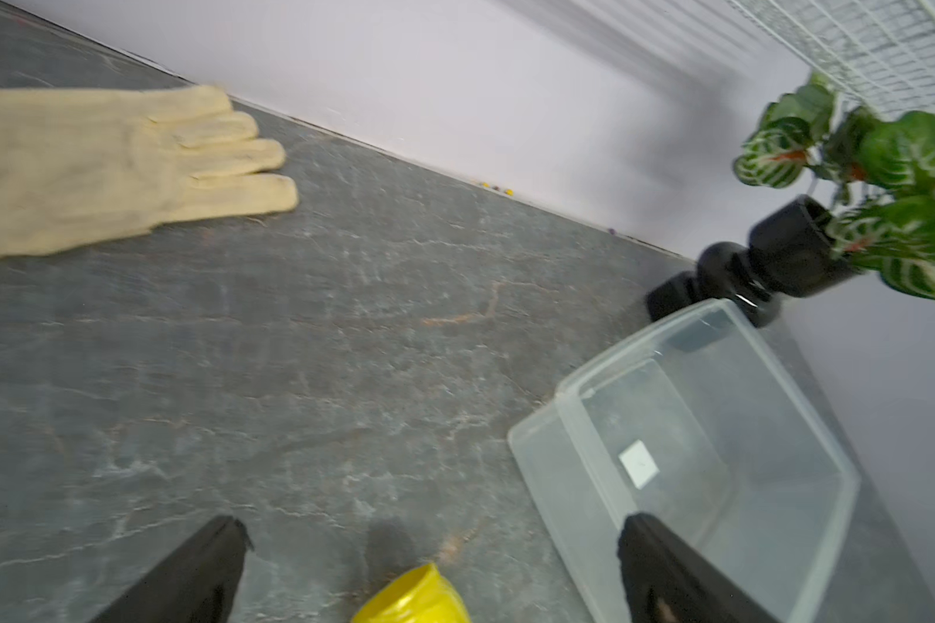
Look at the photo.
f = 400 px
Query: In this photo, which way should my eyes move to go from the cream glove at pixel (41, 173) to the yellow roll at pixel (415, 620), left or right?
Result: right
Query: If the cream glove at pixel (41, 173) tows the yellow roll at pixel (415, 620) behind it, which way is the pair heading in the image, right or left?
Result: left
